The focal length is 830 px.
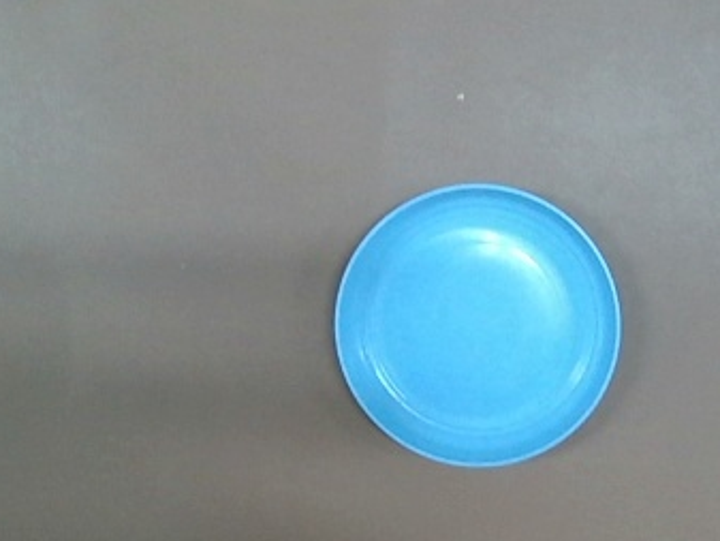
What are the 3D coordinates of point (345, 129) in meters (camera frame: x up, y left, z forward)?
(0.097, 0.008, 0.591)

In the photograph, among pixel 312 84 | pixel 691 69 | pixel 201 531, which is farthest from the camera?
pixel 201 531

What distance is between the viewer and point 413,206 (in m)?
0.571

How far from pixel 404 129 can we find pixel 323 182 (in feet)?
0.224

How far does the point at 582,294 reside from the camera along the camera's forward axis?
1.836 ft

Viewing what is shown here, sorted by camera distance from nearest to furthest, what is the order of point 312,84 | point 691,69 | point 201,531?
point 691,69
point 312,84
point 201,531

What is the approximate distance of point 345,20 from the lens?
0.584m

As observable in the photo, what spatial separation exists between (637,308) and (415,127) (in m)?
0.200

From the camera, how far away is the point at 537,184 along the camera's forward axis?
569mm

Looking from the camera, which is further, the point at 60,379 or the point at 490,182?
the point at 60,379

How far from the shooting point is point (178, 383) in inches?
24.94

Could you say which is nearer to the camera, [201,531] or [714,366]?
[714,366]

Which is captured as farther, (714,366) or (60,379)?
(60,379)

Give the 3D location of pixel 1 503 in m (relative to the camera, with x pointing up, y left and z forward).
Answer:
(-0.180, 0.273, 0.669)

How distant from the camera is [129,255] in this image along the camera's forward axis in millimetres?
631

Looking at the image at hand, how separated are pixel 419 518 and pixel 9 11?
459 mm

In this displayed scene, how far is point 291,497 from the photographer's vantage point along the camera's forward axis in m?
0.625

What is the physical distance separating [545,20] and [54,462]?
48.5 centimetres

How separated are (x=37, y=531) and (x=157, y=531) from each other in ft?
0.311

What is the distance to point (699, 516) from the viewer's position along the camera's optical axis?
1.859ft

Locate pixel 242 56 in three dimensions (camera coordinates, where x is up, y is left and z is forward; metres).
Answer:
(0.146, 0.078, 0.600)

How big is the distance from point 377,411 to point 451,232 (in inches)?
5.39

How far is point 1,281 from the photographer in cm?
65.1
